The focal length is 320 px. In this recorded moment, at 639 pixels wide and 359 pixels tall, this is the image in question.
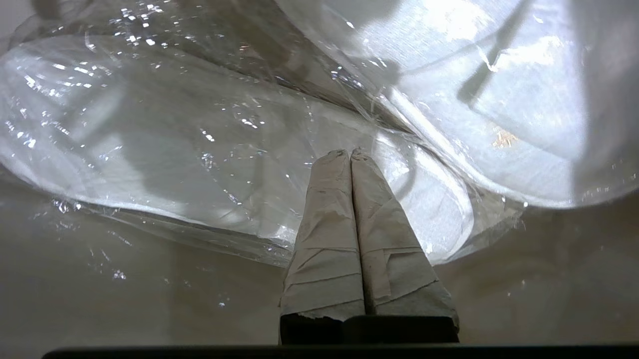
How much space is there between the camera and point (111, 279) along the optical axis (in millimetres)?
163

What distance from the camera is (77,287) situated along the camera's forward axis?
0.157 metres

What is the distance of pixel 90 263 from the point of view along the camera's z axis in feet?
0.519

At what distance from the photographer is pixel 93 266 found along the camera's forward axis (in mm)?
159

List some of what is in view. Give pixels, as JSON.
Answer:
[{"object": "slipper pack", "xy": [165, 149]}]
